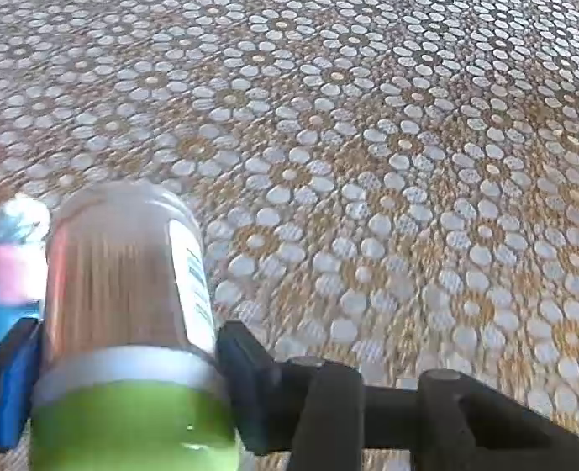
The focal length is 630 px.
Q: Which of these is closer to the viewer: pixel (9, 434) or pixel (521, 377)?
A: Pixel (9, 434).
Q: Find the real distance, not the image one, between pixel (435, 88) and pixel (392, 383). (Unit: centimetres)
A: 19.9cm.
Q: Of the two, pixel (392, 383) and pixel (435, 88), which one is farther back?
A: Pixel (435, 88).
